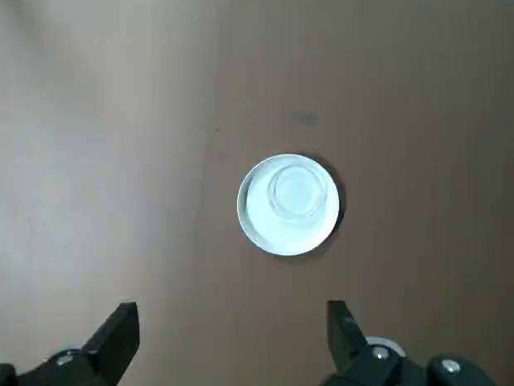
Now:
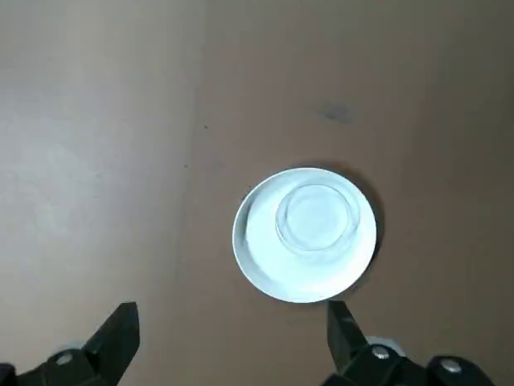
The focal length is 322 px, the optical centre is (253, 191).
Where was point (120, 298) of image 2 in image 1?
[152, 254]
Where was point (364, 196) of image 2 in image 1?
[330, 176]
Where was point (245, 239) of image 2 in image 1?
[246, 208]
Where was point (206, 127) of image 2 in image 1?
[219, 127]
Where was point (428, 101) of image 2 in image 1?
[369, 111]
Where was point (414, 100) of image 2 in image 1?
[360, 110]
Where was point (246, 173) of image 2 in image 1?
[247, 159]
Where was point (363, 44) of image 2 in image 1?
[324, 74]
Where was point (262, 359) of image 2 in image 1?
[257, 306]
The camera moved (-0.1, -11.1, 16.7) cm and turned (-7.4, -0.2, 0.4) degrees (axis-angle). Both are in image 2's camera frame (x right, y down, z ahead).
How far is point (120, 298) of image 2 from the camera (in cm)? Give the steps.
In image 1: (152, 254)
Lens distortion: small
With the camera's turn undone = (152, 254) rotated by (7.4, 0.2, -0.4) degrees = (155, 212)
Parallax in y = 212 - 298 = -86 px
Pixels from centre = 212 - 191 = 21 px
Depth = (focal length · move down - pixels from centre · move ahead) / parallax = (322 · (-11.1) - 21 · 16.7) / (-86) = (-3574.2 - 350.7) / (-86) = -3924.9 / (-86) = 45.6 cm
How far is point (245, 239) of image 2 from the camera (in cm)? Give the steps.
In image 1: (246, 208)
Lens distortion: small
With the camera's turn undone = (246, 208) rotated by (7.4, 0.2, -0.4) degrees = (247, 166)
Parallax in y = 166 - 239 = -73 px
Pixels from centre = 166 - 191 = -25 px
Depth = (focal length · move down - pixels from centre · move ahead) / parallax = (322 · (-11.1) - (-25) · 16.7) / (-73) = (-3574.2 - (-417.5)) / (-73) = -3156.7 / (-73) = 43.2 cm
